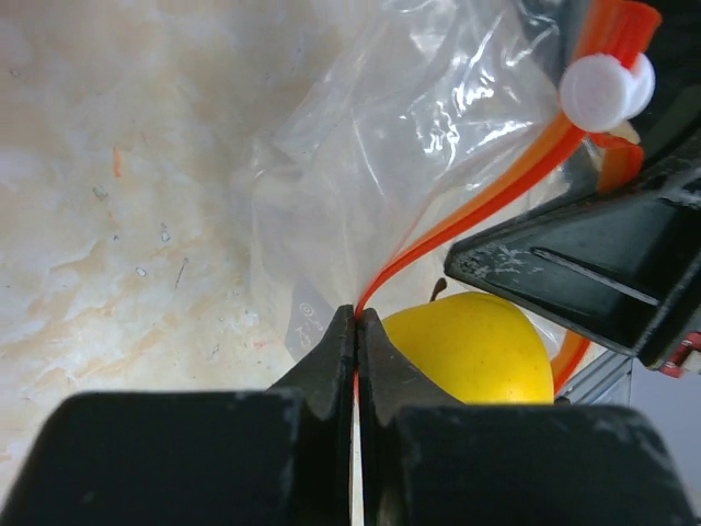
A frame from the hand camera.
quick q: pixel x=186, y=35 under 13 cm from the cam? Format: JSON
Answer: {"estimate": false}
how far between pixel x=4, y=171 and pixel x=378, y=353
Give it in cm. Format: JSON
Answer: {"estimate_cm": 20.6}
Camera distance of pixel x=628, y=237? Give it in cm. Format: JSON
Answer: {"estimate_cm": 16.1}
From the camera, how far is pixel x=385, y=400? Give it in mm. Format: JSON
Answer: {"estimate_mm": 73}
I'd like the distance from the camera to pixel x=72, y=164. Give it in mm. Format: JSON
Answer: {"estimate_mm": 213}
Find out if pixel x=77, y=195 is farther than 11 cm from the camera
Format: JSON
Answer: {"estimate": true}
